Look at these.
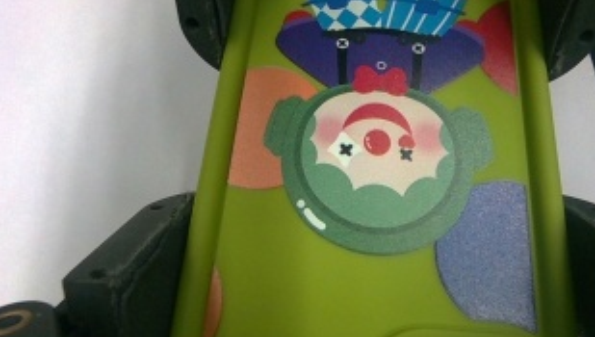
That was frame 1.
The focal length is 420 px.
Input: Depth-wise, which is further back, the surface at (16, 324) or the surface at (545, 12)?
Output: the surface at (545, 12)
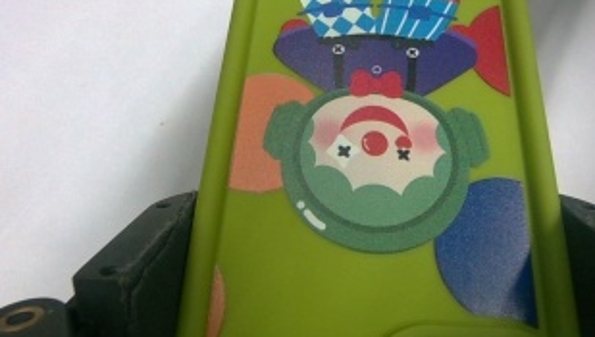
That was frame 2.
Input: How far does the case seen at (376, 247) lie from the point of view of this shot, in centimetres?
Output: 7.5 centimetres
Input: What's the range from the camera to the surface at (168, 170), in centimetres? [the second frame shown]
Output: 17.6 centimetres
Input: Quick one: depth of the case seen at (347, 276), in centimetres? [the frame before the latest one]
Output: 7.3 centimetres
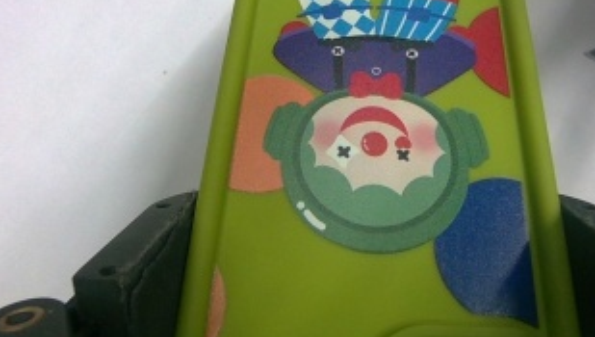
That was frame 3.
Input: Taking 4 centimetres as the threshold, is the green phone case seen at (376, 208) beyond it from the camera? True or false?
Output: true
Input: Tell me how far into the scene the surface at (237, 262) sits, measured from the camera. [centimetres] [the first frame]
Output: 7.6 centimetres
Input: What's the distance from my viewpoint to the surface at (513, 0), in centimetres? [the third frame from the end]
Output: 9.1 centimetres
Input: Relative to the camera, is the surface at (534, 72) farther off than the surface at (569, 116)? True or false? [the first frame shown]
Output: false
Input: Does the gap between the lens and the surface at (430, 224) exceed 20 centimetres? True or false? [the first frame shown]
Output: false
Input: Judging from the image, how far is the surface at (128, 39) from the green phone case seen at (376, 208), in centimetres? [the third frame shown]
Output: 14.4 centimetres
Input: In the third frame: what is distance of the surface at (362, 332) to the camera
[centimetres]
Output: 7.0 centimetres
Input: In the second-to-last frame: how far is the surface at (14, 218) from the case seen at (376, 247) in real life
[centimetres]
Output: 15.9 centimetres
